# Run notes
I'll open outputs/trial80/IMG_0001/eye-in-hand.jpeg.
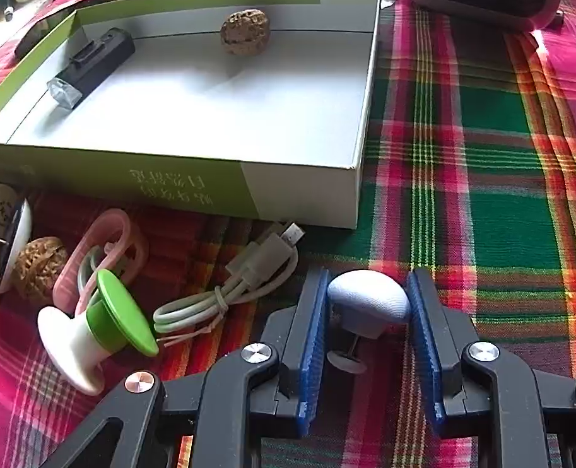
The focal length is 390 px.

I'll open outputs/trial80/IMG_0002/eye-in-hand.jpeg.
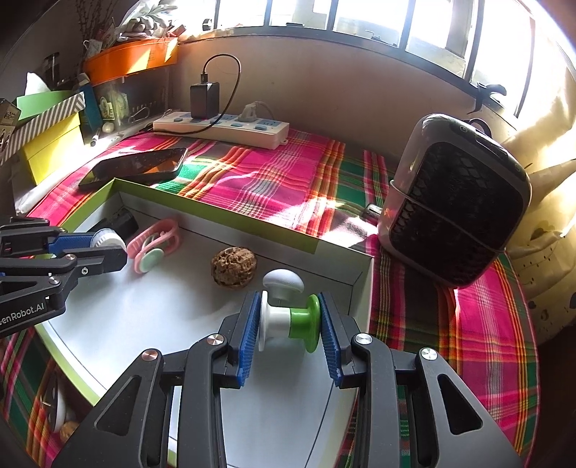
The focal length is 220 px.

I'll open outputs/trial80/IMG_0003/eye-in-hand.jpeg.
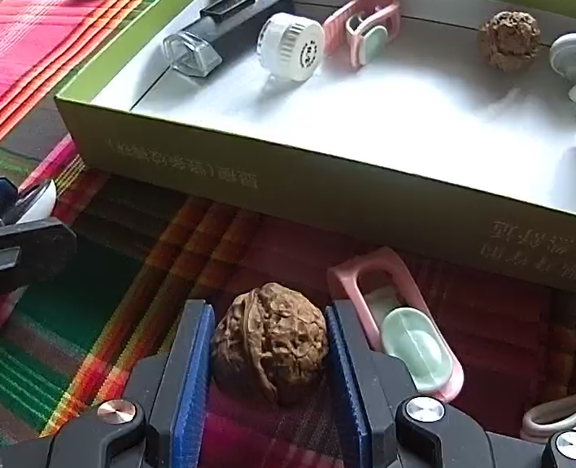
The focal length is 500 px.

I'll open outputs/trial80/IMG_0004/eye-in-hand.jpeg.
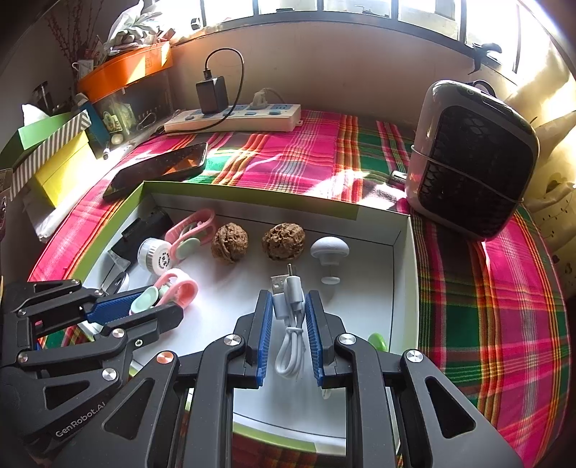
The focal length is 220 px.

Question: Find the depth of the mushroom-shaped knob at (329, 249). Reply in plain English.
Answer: Seen from the camera, the mushroom-shaped knob at (329, 249) lies at a depth of 13.9 cm.

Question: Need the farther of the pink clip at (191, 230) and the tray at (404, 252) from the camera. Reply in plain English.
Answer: Of the pink clip at (191, 230) and the tray at (404, 252), the one sitting further away is the pink clip.

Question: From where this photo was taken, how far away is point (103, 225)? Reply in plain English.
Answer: The camera is separated from point (103, 225) by 20.4 cm.

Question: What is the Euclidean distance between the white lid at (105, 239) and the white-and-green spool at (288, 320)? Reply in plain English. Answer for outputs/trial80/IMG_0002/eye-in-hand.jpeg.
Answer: Between the white lid at (105, 239) and the white-and-green spool at (288, 320), the distance is 13.4 cm.

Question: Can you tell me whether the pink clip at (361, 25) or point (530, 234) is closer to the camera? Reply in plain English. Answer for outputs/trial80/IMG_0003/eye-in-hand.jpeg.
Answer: Of the two, the pink clip at (361, 25) and point (530, 234), the one nearest the camera is point (530, 234).

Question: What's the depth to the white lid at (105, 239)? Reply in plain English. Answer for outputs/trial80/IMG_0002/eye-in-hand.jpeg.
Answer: The camera is separated from the white lid at (105, 239) by 11.7 cm.

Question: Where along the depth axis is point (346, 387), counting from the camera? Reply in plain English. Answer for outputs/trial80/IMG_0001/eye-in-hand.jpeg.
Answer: Point (346, 387) sits 11.7 cm from the camera.

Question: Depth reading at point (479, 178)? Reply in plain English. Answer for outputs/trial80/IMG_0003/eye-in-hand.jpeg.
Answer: The range from the camera to point (479, 178) is 17.2 cm.

